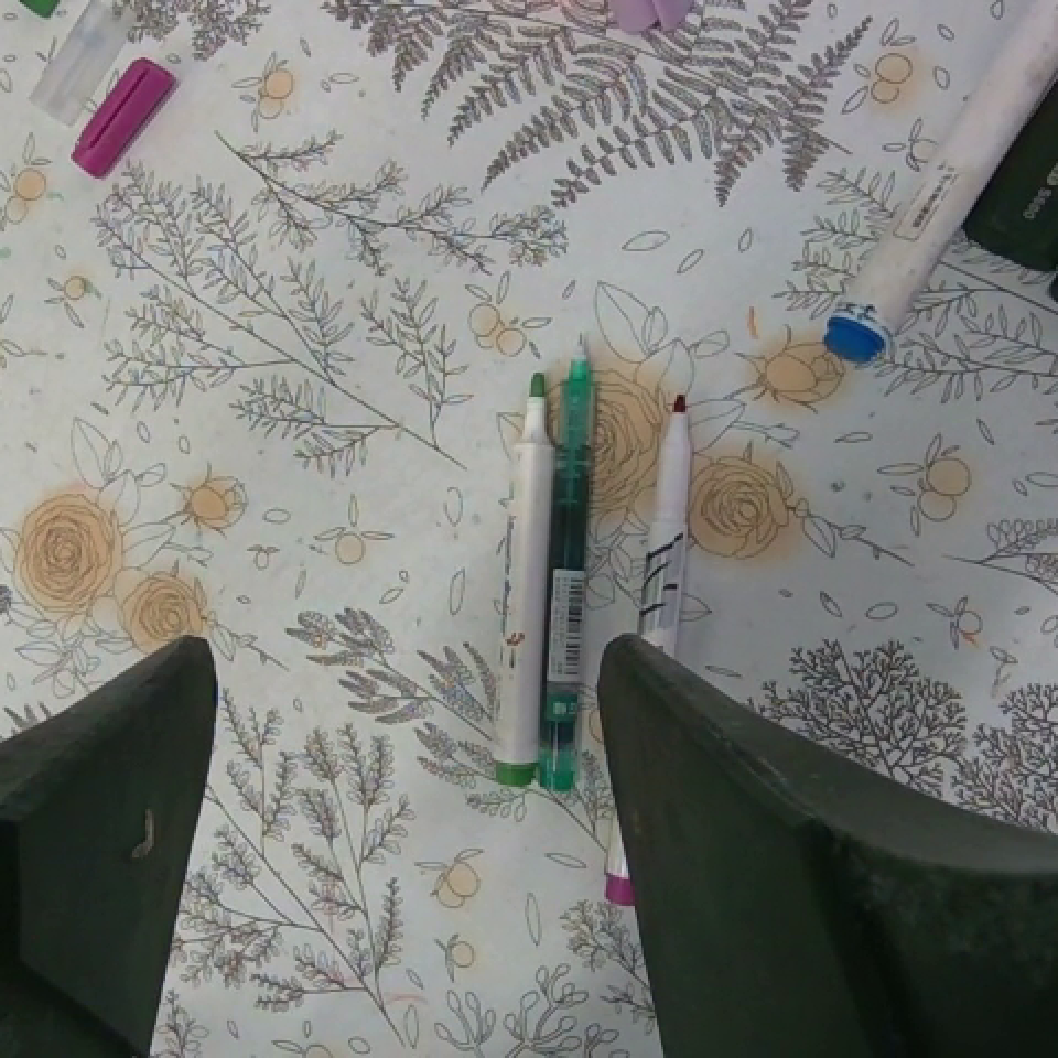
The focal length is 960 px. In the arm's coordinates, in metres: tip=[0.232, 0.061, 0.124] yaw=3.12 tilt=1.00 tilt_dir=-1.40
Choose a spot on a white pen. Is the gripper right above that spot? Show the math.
White pen: pixel (878, 296)
Spot straight below the gripper: (527, 646)
Offset right in the image ≈ 0.089 m
Offset up in the image ≈ 0.086 m
Image right, in the arm's axes = (cos(yaw), sin(yaw)) = (cos(3.12), sin(3.12)) = (-1.000, 0.022)
Image up, in the arm's axes = (-sin(yaw), cos(yaw)) = (-0.022, -1.000)
Move = offset right × image right + offset up × image up = 0.089 × (-1.000, 0.022) + 0.086 × (-0.022, -1.000) = (-0.091, -0.084) m
New position = tip + move = (0.232, 0.061) + (-0.091, -0.084) = (0.141, -0.023) m
Distance to move = √((-0.091)² + (-0.084)²) = 0.124 m
Lined up (within 0.02 m)? 0.124 ≥ 0.02, so no
